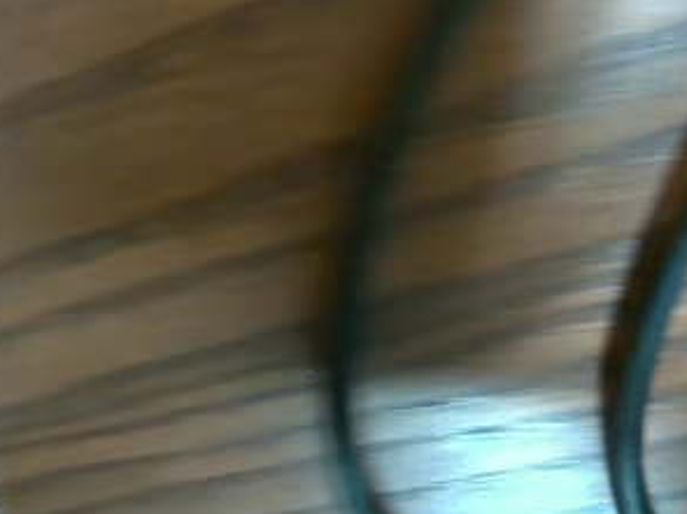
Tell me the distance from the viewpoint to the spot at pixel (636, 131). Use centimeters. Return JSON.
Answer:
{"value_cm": 7.5}
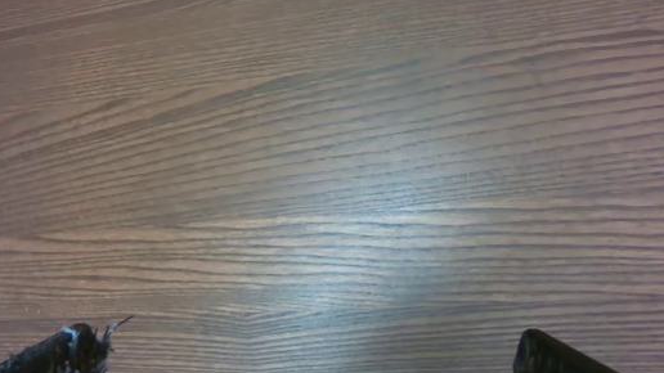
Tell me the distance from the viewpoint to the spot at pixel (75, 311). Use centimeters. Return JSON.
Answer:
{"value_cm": 34.4}
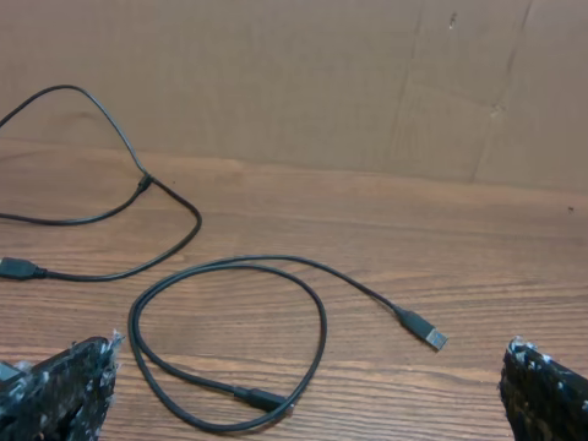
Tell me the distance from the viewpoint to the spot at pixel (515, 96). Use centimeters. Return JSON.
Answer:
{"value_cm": 57.1}
